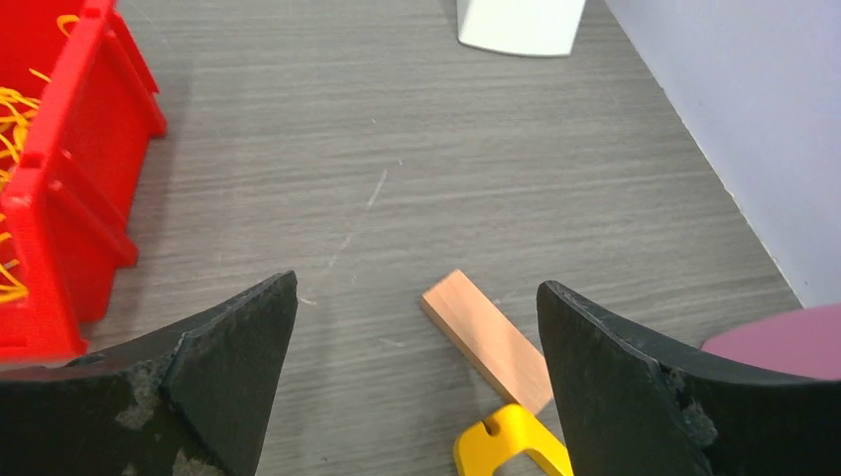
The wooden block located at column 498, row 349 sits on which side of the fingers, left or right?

right

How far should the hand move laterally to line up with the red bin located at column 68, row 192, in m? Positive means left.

0.130

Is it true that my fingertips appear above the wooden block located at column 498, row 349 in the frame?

yes

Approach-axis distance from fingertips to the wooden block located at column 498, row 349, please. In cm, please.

0.6

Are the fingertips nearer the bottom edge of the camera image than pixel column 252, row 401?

no

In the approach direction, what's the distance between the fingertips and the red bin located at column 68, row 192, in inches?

1.3

